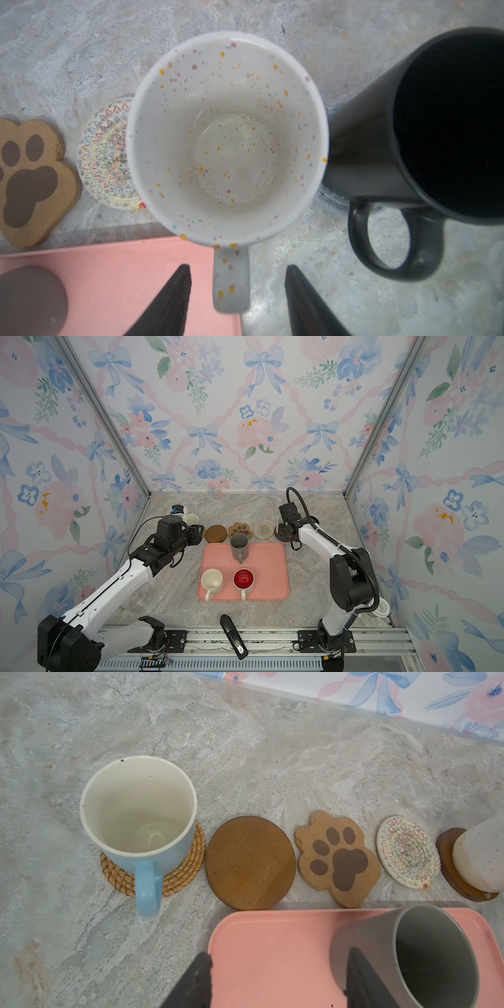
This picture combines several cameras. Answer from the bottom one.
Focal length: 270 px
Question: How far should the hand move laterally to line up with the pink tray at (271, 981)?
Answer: 0.1cm left.

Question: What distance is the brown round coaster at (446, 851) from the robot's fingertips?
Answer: ~41.2cm.

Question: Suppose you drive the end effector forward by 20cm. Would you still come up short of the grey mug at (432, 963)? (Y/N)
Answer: N.

